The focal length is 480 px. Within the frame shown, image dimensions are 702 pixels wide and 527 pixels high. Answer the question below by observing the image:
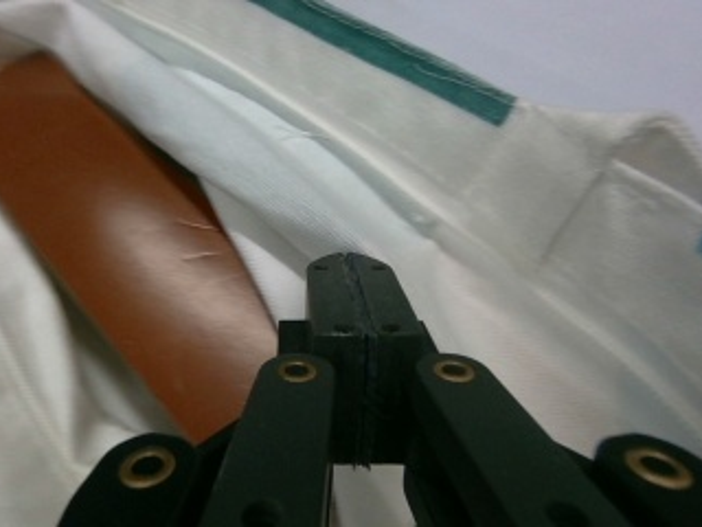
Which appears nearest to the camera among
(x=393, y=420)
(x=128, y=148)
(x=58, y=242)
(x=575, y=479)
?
(x=575, y=479)

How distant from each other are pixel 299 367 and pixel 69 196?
0.128 meters

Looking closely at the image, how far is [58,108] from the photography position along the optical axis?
173 mm

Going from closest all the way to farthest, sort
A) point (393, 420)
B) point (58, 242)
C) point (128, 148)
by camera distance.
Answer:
point (393, 420)
point (58, 242)
point (128, 148)

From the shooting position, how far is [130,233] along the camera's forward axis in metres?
0.148

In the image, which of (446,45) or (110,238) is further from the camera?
(446,45)

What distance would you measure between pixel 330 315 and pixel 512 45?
0.806 feet

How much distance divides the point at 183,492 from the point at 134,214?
4.86 inches

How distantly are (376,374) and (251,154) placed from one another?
0.339 feet

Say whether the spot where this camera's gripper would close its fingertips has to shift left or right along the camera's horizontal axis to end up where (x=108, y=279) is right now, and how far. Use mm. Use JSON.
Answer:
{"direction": "left", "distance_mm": 69}

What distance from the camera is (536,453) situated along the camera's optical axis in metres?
0.057

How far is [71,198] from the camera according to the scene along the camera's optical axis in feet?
0.508

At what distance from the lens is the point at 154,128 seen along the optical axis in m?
0.165

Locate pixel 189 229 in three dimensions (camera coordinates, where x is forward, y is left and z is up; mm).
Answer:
(151, 53, 11)

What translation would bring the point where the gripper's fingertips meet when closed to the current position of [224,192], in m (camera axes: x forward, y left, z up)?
(0.047, 0.041, 0.031)

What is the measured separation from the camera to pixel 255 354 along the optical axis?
11.8cm

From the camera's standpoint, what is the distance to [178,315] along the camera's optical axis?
4.97 inches

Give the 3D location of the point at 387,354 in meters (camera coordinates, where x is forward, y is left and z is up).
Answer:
(0.080, -0.006, -0.015)

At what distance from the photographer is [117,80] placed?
6.64 inches

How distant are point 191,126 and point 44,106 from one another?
65 mm

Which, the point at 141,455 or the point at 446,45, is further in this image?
the point at 446,45

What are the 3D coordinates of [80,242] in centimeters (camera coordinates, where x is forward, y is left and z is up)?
(14.4, 8.7, 0.7)

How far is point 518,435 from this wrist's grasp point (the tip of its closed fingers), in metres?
0.059

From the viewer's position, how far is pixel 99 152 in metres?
0.165

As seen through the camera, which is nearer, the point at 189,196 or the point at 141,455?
the point at 141,455

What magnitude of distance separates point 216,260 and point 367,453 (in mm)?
82

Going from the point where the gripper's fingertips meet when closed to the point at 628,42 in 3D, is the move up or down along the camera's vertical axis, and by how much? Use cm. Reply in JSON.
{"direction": "up", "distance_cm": 12.7}
